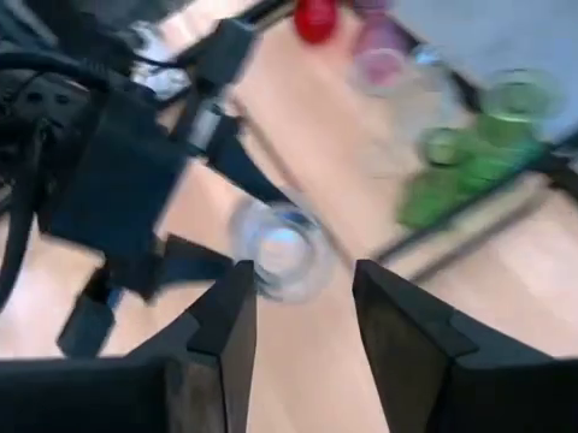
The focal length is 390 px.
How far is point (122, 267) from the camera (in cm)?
18.8
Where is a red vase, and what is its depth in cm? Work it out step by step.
Pixel: (316, 18)
Edge pixels: (295, 22), (336, 22)
Size in the image = 336 − 295 = 41 px
Physical size ≈ 5.5 cm
Distance = focal length × physical size ÷ size in the image = 390 × 5.5 ÷ 41 = 52.3 cm
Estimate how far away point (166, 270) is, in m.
0.193
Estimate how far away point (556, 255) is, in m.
0.398
